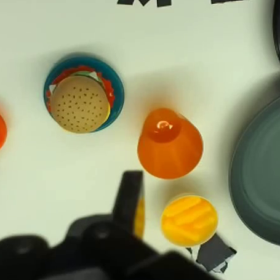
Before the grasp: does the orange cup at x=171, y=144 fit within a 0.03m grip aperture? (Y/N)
N

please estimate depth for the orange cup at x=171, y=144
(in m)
0.575

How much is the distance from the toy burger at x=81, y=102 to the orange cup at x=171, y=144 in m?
0.128

